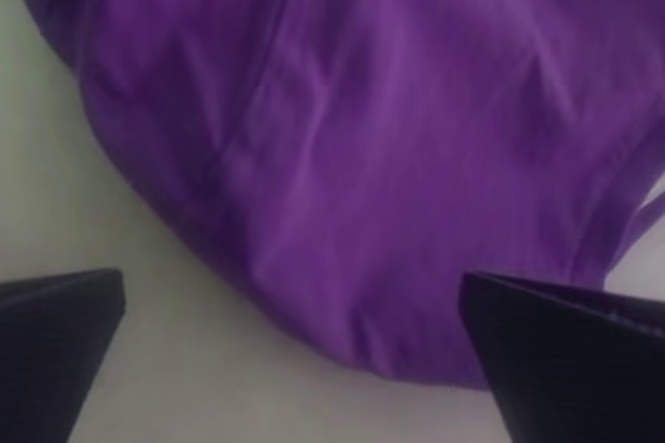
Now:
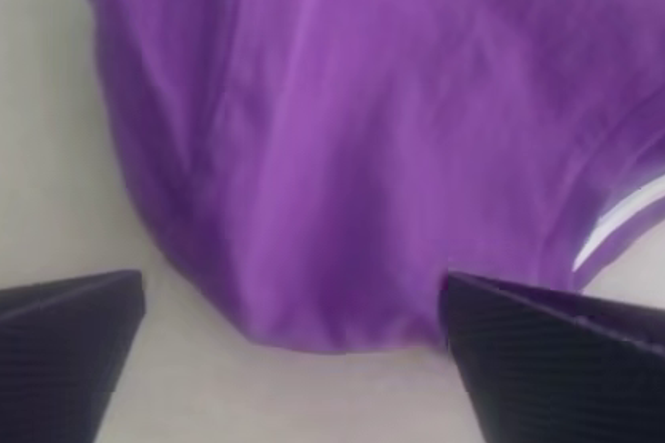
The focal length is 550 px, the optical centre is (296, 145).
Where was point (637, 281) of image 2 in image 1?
hidden
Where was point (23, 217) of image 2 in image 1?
out of view
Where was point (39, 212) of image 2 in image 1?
out of view
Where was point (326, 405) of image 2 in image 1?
out of view
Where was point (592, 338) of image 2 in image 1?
on the gripper
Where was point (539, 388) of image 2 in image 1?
on the gripper
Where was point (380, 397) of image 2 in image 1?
out of view
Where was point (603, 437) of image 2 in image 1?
on the gripper
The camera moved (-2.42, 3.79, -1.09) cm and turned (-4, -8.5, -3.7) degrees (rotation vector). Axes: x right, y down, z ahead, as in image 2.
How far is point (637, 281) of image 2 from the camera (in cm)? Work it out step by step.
Same point in image 1: hidden, so can't triangulate
Depth by eye: about 17.5 cm
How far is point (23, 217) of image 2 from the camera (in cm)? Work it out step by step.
Same point in image 1: out of view, so can't triangulate
Depth by eye: about 18.6 cm
